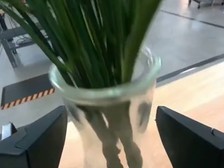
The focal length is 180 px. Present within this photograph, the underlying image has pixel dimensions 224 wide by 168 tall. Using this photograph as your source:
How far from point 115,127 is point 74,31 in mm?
58

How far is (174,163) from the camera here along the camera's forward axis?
9.0 centimetres

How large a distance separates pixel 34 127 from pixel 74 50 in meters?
0.041

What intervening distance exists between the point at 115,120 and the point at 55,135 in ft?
0.115

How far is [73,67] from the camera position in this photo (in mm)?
94

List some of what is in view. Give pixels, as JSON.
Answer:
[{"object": "clear glass vase", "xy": [105, 97]}]

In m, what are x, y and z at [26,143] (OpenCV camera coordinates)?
(-0.030, 0.021, 0.060)

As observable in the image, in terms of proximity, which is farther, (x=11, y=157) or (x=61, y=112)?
(x=61, y=112)

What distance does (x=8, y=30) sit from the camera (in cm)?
222.0

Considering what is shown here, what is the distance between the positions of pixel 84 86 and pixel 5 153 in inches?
2.31

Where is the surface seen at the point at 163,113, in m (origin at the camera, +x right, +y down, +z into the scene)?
(0.028, 0.016, 0.100)

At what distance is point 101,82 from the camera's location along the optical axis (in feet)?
0.327

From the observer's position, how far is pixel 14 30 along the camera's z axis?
2251mm

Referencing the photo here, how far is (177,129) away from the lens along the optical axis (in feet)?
0.283

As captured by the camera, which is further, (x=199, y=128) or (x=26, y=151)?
(x=199, y=128)

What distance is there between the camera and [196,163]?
7.4cm

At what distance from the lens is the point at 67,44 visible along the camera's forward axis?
87 mm
